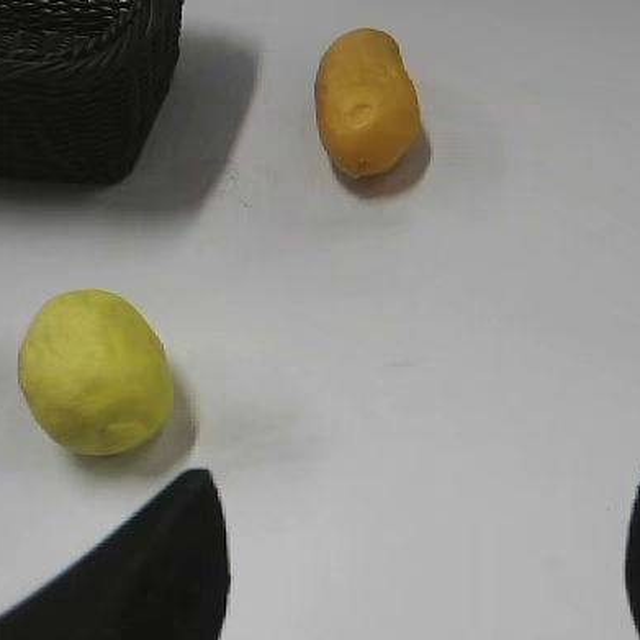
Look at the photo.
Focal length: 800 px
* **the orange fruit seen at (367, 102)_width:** 6.0 centimetres
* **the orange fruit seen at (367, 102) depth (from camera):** 45.7 centimetres
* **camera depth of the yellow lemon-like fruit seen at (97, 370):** 33.3 centimetres
